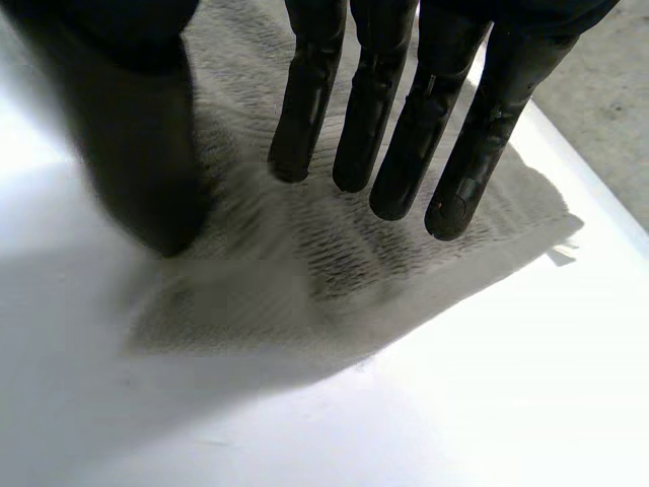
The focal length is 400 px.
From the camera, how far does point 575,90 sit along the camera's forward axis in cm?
62.4

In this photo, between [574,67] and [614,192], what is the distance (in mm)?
204

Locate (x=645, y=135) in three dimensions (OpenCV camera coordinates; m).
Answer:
(0.473, -0.152, 0.576)

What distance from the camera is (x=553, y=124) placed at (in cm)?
64.7

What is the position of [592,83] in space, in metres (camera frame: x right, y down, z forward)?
(0.417, -0.240, 0.607)

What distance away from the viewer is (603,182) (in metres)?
0.618

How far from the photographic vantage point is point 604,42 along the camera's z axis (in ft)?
1.932

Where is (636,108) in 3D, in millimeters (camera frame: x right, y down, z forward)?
(461, -193, 578)

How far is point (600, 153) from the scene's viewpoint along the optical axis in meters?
0.615

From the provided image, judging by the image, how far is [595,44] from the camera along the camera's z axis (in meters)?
0.597

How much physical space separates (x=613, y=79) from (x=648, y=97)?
0.054 meters

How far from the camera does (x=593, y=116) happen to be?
613mm

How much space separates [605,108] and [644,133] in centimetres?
6.4

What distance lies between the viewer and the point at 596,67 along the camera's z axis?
601 millimetres

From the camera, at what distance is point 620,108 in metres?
0.591
